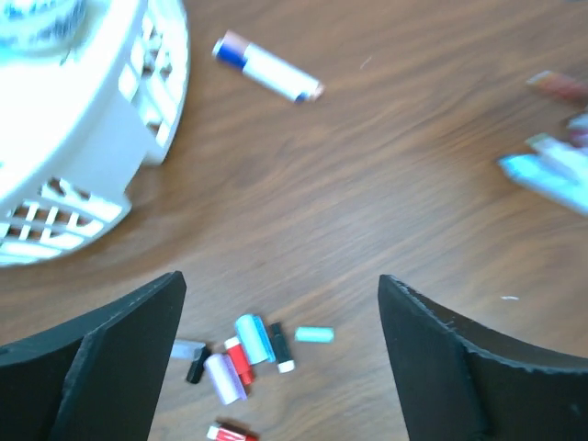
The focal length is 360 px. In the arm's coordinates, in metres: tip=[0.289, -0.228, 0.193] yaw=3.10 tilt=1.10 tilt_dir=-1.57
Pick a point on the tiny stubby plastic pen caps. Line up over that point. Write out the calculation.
Tiny stubby plastic pen caps: at (253, 337)
Spot straight below the gripper: (301, 302)
Gap right in the image ≈ -0.040 m
Gap up in the image ≈ -0.030 m
Image right, in the arm's axes = (cos(yaw), sin(yaw)) = (cos(3.10), sin(3.10)) = (-0.999, 0.042)
Image up, in the arm's axes = (-sin(yaw), cos(yaw)) = (-0.042, -0.999)
Move = gap right · image right + gap up · image up = -0.040 · (-0.999, 0.042) + (-0.030) · (-0.042, -0.999) = (0.041, 0.028) m
New position = tip + move = (0.289, -0.228) + (0.041, 0.028) = (0.330, -0.200) m
Distance to move = √(0.041² + 0.028²) = 0.050 m
Lined up already (within 0.02 m)? 0.050 ≥ 0.02, so no
